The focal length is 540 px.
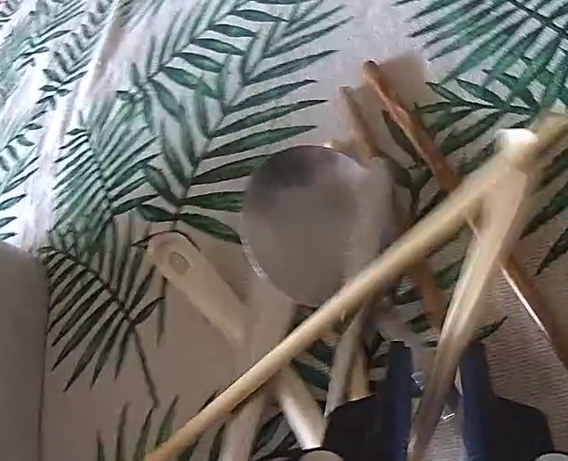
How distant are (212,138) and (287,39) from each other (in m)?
0.05

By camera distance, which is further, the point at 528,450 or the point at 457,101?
the point at 457,101

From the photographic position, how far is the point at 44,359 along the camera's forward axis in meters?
0.23

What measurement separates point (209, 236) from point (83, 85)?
0.18 metres

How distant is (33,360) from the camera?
0.23 metres

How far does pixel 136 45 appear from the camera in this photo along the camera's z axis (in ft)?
0.98

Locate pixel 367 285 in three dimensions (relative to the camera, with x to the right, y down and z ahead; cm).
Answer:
(2.3, 1.5, 14.6)

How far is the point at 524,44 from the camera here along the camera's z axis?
0.16m

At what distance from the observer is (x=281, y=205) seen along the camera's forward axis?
15.4 centimetres

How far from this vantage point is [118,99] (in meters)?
0.28

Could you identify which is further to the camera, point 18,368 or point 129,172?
point 129,172

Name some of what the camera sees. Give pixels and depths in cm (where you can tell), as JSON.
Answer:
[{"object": "white spoon handle", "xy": [493, 225]}, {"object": "crossed chopsticks", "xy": [353, 304], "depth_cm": 14.8}]

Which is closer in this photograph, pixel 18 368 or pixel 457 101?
pixel 457 101

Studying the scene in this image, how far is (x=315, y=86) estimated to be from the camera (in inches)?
7.93

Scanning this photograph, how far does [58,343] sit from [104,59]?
6.81 inches

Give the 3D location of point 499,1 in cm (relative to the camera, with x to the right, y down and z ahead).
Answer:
(7.4, -8.4, 17.2)

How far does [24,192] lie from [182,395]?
0.19 meters

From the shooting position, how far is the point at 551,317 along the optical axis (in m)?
0.12
